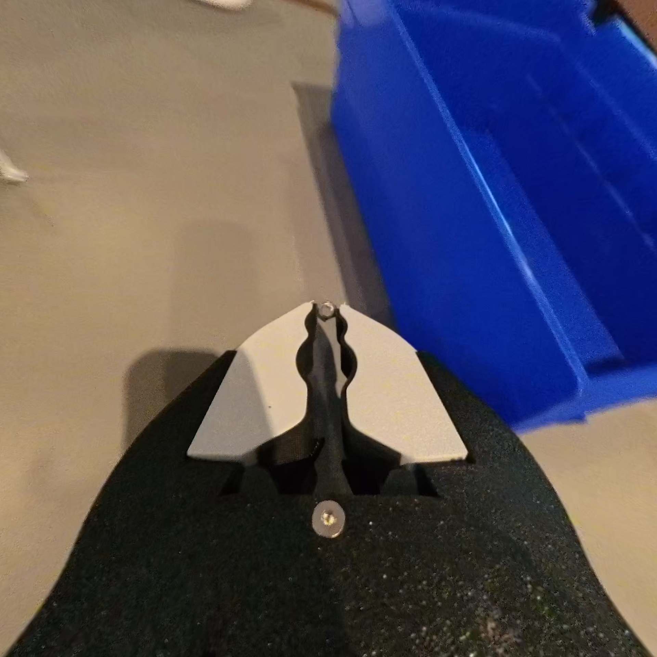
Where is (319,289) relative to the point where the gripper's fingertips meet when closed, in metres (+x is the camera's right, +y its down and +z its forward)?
(-0.006, -0.017, 0.045)

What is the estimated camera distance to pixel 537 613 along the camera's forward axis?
3.8 centimetres

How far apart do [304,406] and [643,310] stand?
0.901ft

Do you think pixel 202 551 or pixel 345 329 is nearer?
pixel 202 551

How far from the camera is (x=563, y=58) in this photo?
237 millimetres

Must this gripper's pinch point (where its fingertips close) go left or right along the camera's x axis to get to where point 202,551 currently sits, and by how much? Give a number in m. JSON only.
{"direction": "left", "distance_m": 0.020}

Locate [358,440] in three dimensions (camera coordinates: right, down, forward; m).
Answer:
(0.008, 0.028, 0.069)

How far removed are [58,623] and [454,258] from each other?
0.459 ft

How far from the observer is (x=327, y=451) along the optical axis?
0.151 meters

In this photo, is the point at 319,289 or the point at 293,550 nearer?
the point at 293,550

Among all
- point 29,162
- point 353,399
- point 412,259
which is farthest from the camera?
point 29,162

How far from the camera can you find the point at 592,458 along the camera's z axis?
183mm

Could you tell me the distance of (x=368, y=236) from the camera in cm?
21.4

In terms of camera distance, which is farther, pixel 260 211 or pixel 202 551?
pixel 260 211

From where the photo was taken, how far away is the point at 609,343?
0.222 metres

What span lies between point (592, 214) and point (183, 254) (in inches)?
12.55

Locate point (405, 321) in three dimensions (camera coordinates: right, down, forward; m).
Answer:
(0.048, -0.004, 0.172)

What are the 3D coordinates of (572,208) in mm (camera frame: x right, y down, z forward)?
(213, -105, 241)

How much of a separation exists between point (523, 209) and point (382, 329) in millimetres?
259

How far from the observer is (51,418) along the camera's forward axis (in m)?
0.130

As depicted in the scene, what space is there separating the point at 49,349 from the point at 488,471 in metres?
0.195

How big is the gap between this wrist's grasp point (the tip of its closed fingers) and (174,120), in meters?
0.207

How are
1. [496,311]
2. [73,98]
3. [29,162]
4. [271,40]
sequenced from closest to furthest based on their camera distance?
[496,311]
[29,162]
[73,98]
[271,40]

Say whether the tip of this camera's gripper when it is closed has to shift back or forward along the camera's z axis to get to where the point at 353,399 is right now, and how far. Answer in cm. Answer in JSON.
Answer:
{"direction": "back", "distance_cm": 6.6}

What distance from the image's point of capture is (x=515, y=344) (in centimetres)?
9.2

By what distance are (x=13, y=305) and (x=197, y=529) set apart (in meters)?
0.178

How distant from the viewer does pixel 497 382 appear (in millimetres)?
102
